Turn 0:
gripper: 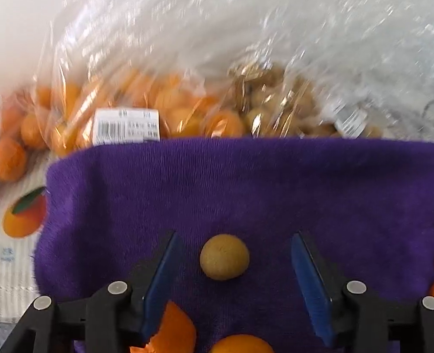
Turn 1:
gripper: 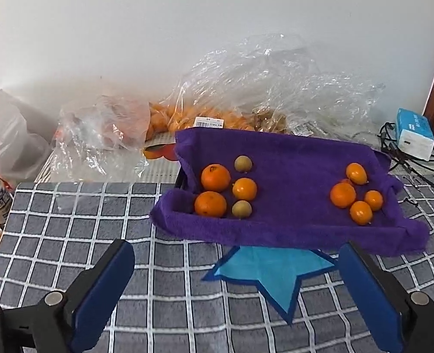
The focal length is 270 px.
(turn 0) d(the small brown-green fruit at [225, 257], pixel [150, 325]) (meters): 0.076
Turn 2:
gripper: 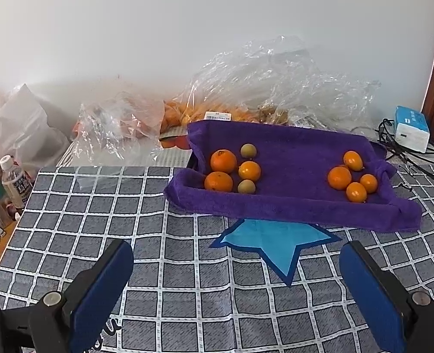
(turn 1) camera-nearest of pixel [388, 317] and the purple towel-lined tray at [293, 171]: pixel [388, 317]
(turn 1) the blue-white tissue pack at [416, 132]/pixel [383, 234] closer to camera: pixel [383, 234]
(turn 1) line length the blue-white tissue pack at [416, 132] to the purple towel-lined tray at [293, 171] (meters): 0.319
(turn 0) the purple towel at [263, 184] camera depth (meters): 0.175
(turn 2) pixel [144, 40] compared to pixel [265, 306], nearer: pixel [265, 306]
